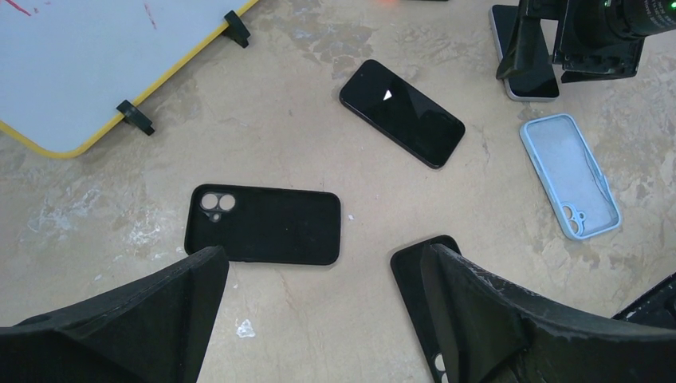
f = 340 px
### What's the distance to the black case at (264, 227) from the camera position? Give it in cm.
Maybe 34.8 cm.

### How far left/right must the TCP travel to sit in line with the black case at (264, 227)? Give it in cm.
7.2 cm to the left.

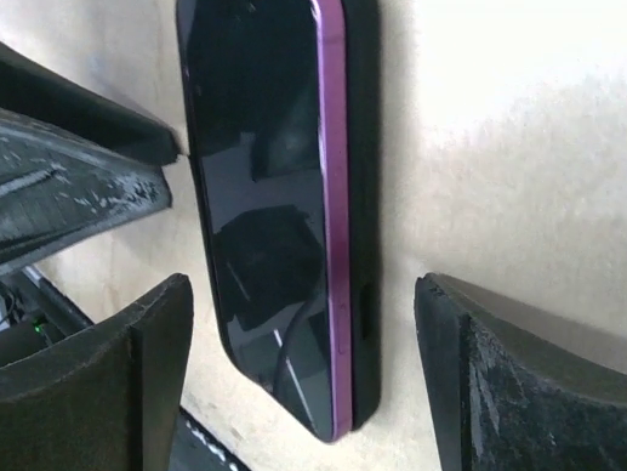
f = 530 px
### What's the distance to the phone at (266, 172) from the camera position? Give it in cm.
Maybe 15.4 cm.

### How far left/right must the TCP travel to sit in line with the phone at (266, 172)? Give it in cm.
1.1 cm to the left.

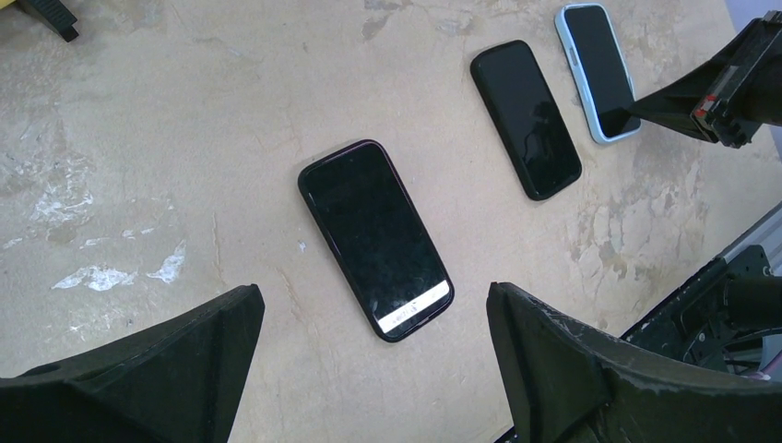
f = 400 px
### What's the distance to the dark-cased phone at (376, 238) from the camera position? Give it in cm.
Maybe 31.0 cm.

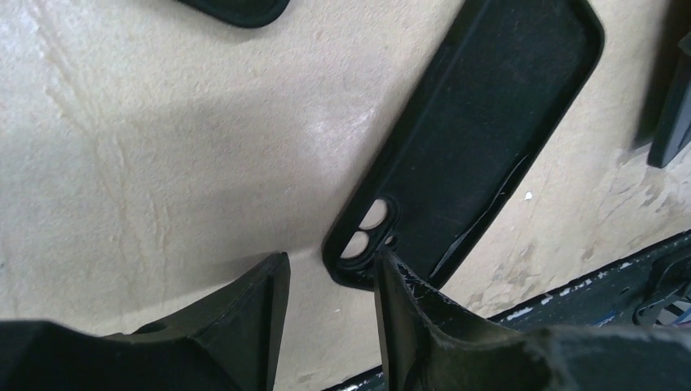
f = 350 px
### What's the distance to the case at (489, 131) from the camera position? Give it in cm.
Maybe 15.9 cm.

